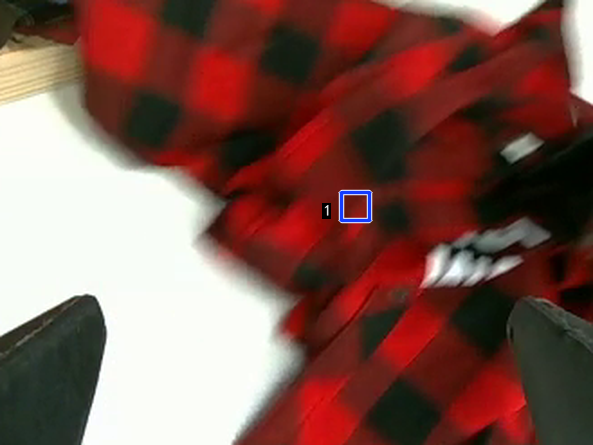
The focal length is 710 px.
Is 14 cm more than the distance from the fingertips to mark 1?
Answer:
no
